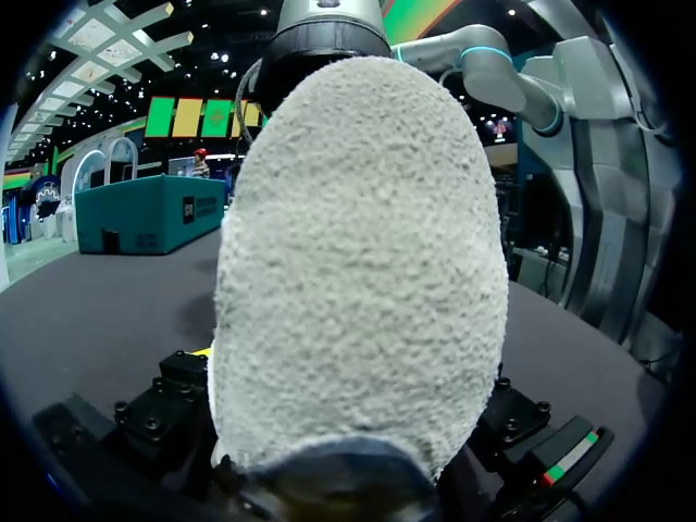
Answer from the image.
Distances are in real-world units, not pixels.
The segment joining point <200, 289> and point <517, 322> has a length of 35.8 cm.
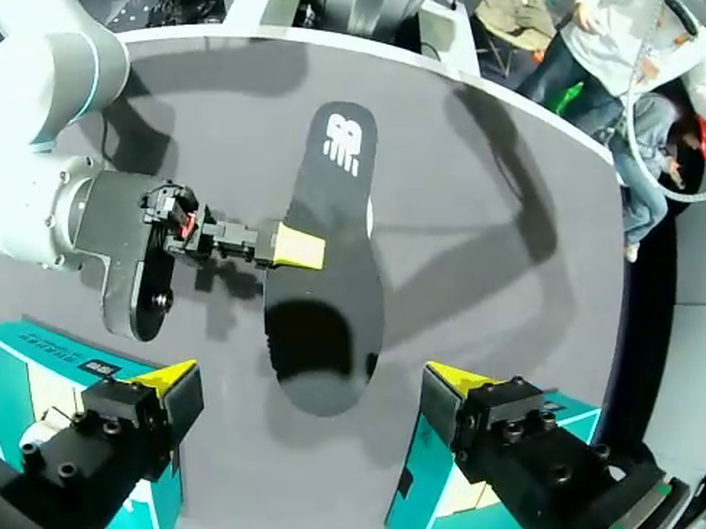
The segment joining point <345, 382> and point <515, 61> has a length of 229.8 cm.
